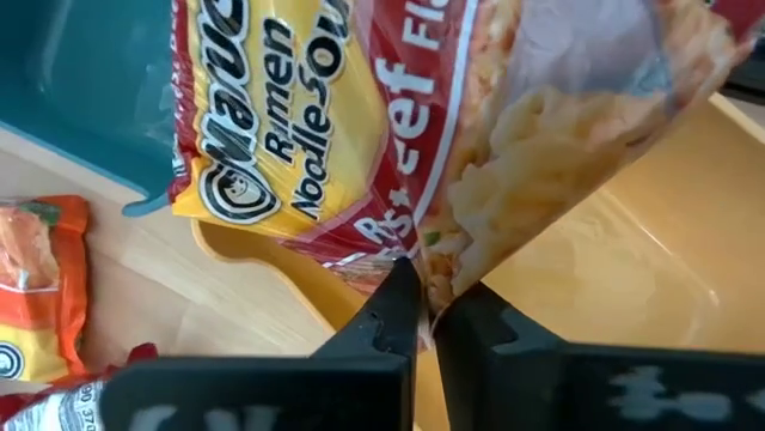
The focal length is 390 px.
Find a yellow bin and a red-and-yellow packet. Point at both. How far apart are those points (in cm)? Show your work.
Yellow bin: pixel (638, 274), depth ≈ 18.3 cm
Red-and-yellow packet: pixel (43, 222), depth ≈ 22.7 cm
Difference in the image plane ≈ 32.3 cm
Depth difference = 22.7 − 18.3 = 4.4 cm
Straight-line distance = √(difference in the image plane² + depth difference²) = √(32.3² + 4.4²) = 32.6 cm
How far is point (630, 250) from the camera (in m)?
0.184
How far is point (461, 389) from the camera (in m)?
0.077
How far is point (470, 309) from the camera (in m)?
0.073
